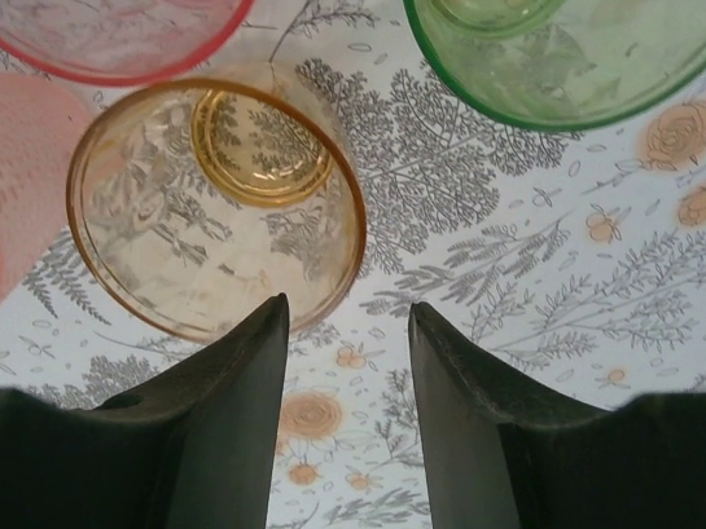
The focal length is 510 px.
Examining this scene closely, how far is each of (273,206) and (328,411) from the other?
0.137 meters

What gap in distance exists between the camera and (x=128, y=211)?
0.239 m

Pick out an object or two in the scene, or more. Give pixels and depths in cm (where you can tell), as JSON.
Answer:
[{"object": "pink tumbler", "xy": [80, 16]}, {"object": "amber tumbler", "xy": [215, 215], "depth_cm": 24.0}, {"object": "green tumbler", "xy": [610, 29]}]

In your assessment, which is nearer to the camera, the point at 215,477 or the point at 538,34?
the point at 215,477

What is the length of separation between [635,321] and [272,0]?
238 millimetres

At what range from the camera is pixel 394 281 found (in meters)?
0.259

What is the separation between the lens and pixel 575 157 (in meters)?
0.223

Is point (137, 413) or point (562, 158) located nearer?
point (137, 413)

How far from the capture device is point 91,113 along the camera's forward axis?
0.214 meters

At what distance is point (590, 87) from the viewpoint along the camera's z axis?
0.134 meters

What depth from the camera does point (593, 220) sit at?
239 millimetres

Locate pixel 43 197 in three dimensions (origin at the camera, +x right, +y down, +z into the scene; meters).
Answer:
(-0.102, -0.022, 0.166)

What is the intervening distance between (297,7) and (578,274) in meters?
0.182

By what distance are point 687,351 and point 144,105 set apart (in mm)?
297

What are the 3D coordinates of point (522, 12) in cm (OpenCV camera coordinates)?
(6.6, -9.8, 19.2)

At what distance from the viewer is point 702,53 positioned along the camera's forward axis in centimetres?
11.7

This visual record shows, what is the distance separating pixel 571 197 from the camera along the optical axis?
0.766 feet

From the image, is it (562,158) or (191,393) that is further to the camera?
(562,158)
